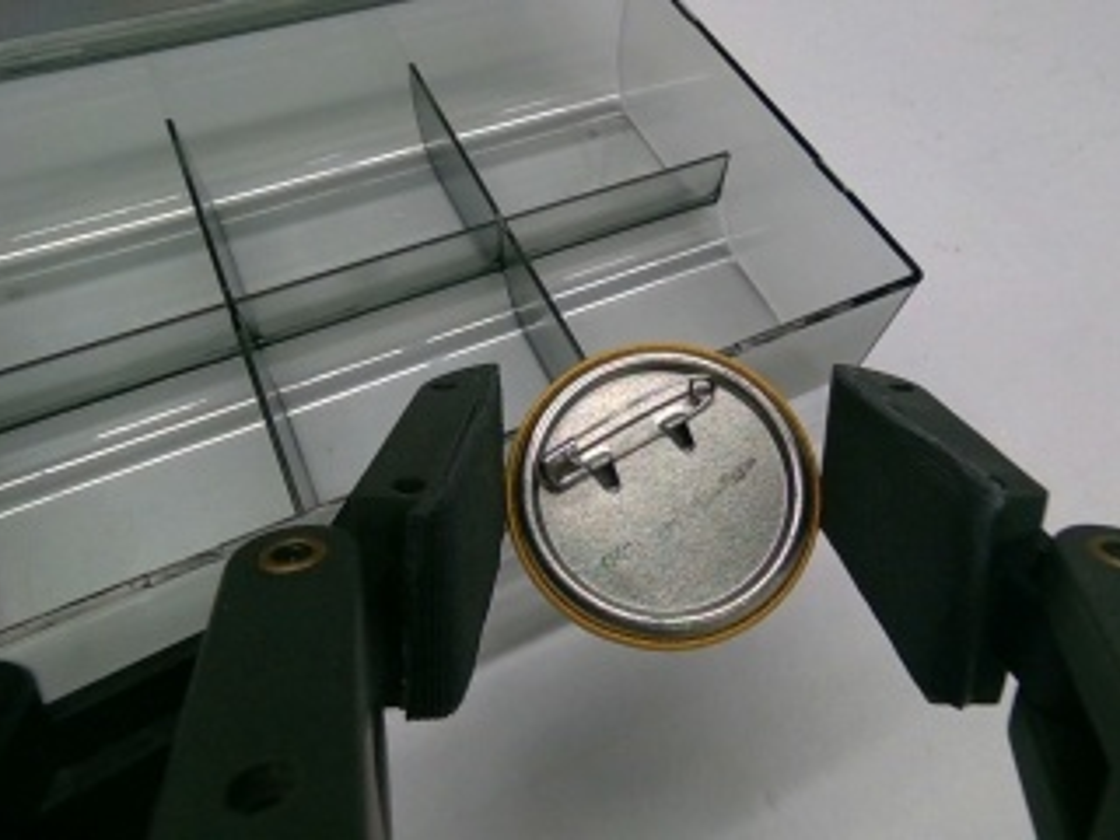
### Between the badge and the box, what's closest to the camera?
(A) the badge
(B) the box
(A)

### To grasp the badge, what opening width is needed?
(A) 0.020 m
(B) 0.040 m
(B)

